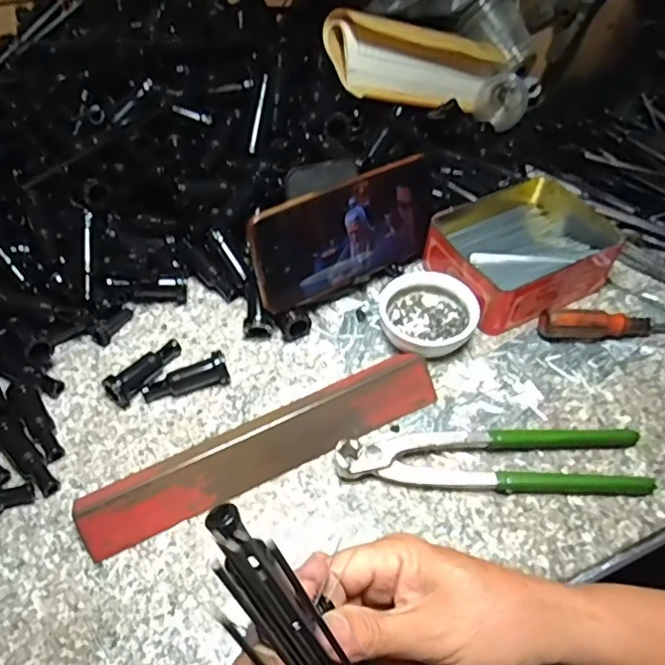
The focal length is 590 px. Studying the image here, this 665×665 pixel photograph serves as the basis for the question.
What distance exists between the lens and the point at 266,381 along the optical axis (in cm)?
45.1

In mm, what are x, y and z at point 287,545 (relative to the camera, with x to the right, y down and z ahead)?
(-29, 136, 364)

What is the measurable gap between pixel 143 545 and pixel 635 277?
0.448 m

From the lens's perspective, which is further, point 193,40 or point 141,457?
point 193,40

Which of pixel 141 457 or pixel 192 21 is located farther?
pixel 192 21

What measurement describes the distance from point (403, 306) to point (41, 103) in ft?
1.143

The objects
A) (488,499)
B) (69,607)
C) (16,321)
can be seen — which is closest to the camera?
(69,607)

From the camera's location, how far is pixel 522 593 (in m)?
0.260

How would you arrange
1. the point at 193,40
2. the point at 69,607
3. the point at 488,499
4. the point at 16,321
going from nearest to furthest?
the point at 69,607
the point at 488,499
the point at 16,321
the point at 193,40

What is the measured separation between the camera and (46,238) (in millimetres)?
474

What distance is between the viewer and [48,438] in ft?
1.317

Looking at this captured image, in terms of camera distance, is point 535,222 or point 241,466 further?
point 535,222

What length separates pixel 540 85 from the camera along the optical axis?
738 mm

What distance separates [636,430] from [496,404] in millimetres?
94

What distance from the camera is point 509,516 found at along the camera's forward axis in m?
0.384

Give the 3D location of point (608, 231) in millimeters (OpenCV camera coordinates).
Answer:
(214, -76, 502)

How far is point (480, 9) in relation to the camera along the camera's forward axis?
2.315 ft

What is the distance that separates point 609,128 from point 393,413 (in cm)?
35.8

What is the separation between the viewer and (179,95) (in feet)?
1.701

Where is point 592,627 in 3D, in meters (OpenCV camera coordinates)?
(0.113, 0.130, 0.261)

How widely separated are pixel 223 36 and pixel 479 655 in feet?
1.704

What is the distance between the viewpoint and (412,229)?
0.518 m

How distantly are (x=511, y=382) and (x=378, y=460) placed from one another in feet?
0.417
